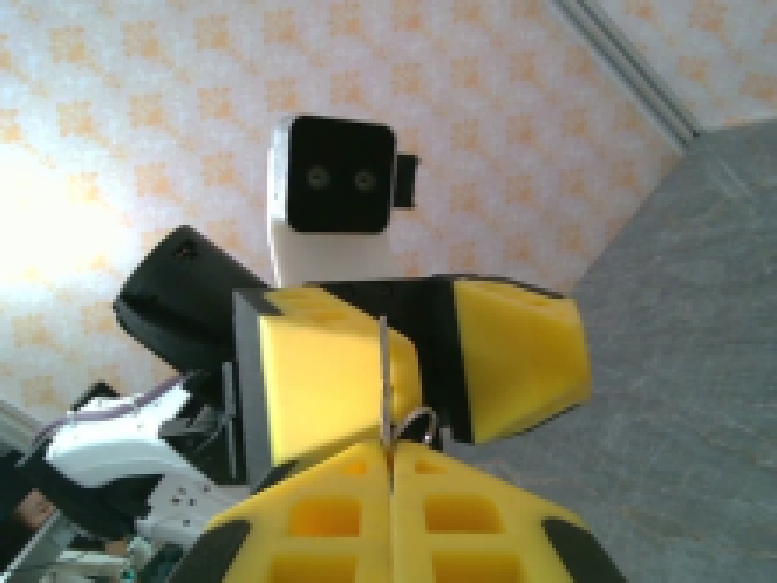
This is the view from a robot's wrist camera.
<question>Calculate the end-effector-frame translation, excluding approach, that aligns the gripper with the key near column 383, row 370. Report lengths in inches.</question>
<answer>Left by 0.1 inches, up by 0.6 inches</answer>
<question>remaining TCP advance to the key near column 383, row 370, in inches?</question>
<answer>0.3 inches</answer>
